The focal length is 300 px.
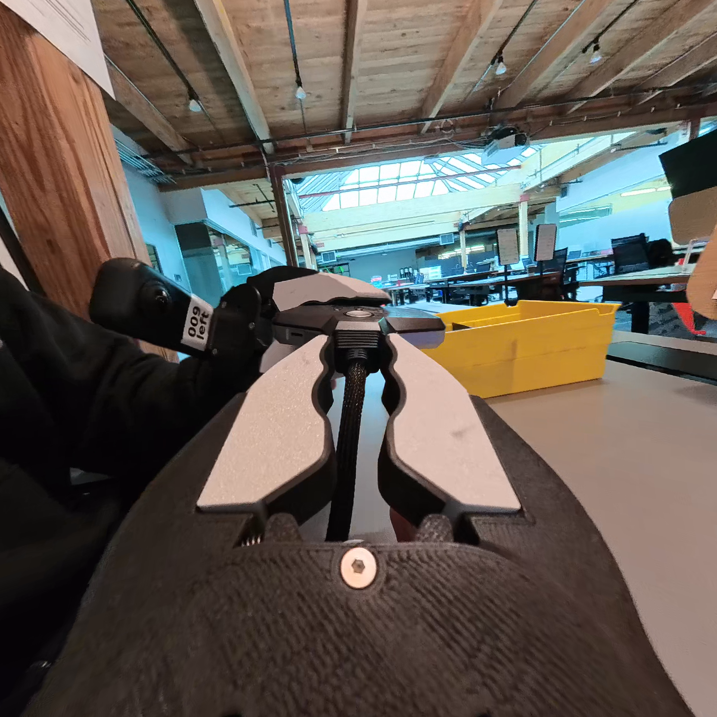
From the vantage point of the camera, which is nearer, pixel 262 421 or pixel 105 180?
pixel 262 421

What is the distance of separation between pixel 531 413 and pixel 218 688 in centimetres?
38.5

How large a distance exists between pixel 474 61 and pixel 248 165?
342.9 cm

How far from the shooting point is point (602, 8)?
2.96 m

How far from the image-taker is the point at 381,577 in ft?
0.16

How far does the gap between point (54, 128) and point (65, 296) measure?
1.109ft

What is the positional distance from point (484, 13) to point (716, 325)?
3.80 meters

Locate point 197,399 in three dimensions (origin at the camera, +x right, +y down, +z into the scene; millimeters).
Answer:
(-185, 46, 345)

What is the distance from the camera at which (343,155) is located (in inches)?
193.51

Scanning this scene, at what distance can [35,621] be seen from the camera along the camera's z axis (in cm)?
20.9

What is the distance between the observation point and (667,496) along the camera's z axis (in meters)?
0.21

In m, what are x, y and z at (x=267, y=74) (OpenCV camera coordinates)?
(-1.063, -3.301, 3.502)

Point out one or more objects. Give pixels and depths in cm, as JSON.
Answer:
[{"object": "grey table", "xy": [620, 446], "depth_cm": 27.1}, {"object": "yellow bin", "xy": [543, 349], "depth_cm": 39.6}, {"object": "wooden post", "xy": [50, 174], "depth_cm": 63.0}, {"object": "black sleeve", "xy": [77, 388], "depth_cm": 33.9}, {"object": "switch", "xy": [411, 329], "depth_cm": 16.3}, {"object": "black HDMI plug", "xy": [356, 338], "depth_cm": 13.8}]

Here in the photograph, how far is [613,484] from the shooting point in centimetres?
22.8

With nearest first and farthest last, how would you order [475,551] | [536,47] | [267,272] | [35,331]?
[475,551] < [267,272] < [35,331] < [536,47]

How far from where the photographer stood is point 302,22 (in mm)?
2915

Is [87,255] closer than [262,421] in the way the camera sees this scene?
No

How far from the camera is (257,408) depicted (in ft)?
0.29
